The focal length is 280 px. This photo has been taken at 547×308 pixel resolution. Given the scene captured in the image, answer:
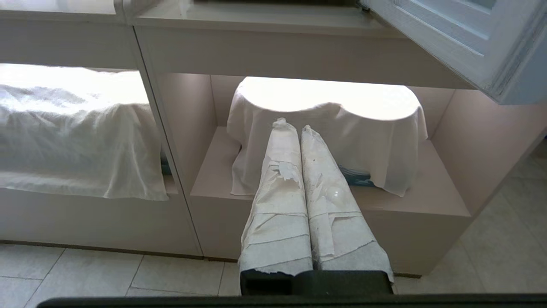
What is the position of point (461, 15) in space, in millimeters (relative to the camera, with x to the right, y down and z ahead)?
(191, -141, 279)

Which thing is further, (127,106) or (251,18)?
(127,106)

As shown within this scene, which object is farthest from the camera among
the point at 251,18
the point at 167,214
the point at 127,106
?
the point at 167,214

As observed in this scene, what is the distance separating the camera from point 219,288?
101.7cm

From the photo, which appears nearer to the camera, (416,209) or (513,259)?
(416,209)

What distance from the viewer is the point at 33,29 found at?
1.700 feet

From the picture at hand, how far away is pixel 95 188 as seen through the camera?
2.728 feet

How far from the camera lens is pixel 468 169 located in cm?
82.0

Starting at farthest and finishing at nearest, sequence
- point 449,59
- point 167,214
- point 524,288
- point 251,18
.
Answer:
point 524,288 → point 167,214 → point 251,18 → point 449,59

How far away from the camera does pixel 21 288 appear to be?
1.01 metres

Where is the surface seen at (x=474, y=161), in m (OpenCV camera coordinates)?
(0.579, 0.019, 0.796)

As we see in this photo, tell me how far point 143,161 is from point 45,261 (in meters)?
0.71

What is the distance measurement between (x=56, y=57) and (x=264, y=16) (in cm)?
43.0

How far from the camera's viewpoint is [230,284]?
40.78 inches

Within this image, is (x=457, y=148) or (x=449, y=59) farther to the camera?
(x=457, y=148)

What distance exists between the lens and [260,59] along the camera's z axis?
1.730 feet

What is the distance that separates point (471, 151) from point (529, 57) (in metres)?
0.70

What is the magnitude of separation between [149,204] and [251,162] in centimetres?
35.4

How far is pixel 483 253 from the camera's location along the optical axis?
115.3 cm

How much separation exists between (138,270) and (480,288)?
1.31 metres

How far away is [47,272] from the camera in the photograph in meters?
1.05

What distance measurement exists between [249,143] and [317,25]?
1.294 ft

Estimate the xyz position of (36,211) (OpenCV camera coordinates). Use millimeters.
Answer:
(-825, 197, 949)
